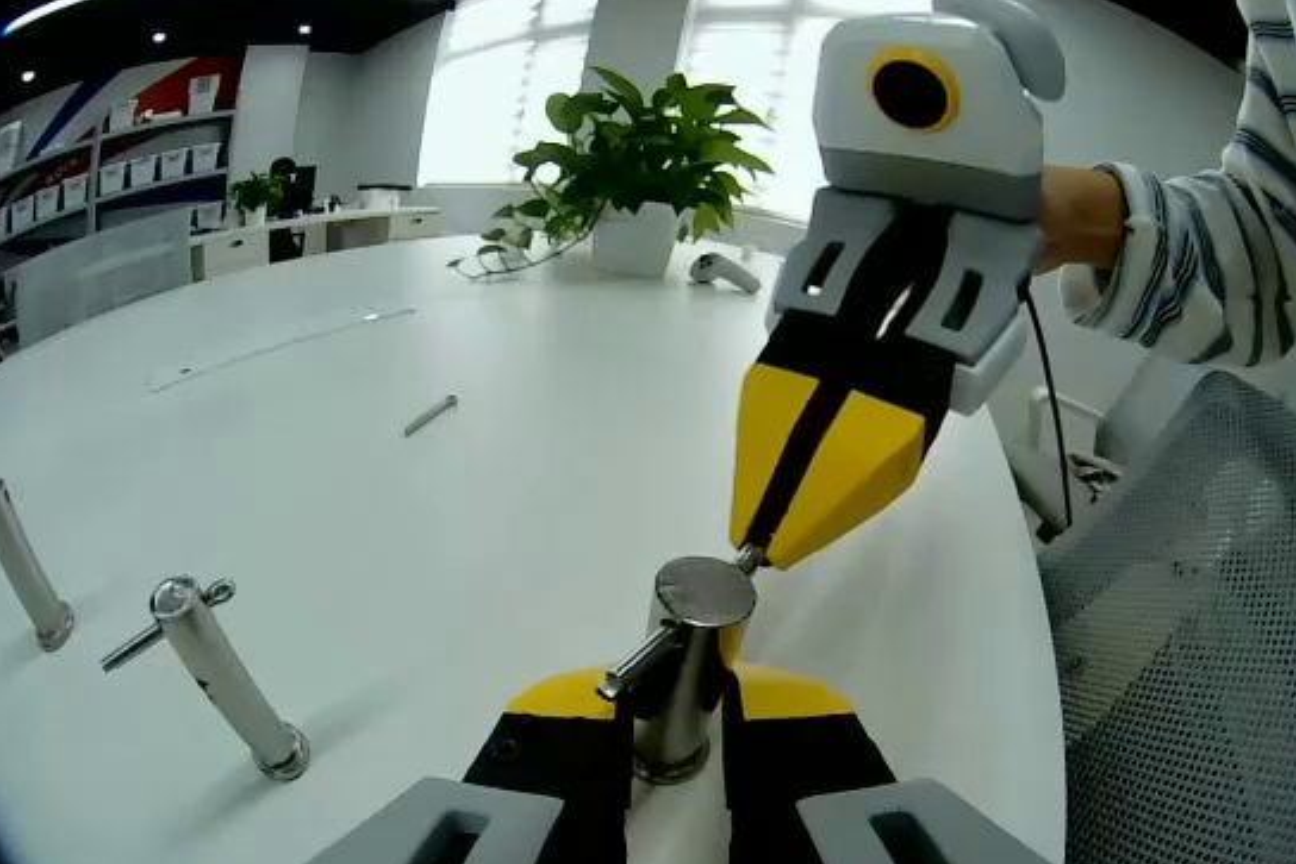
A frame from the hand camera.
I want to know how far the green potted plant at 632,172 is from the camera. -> Approximately 65.1 cm.
